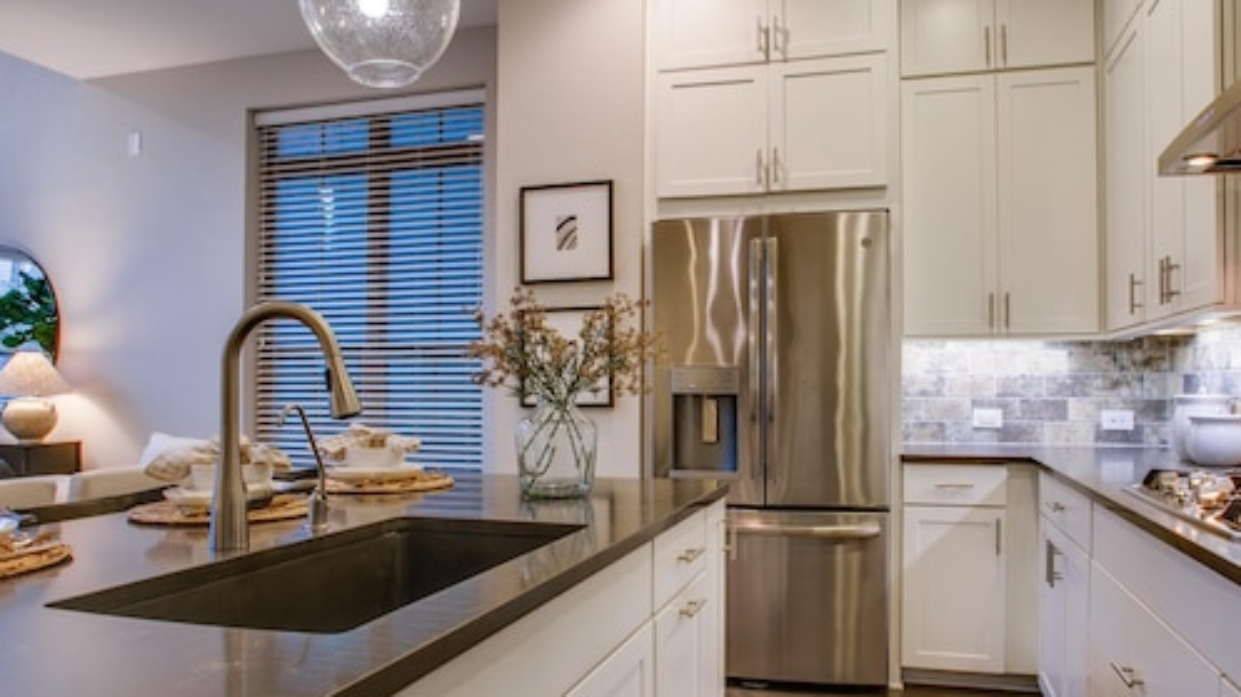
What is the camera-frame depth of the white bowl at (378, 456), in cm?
193.9
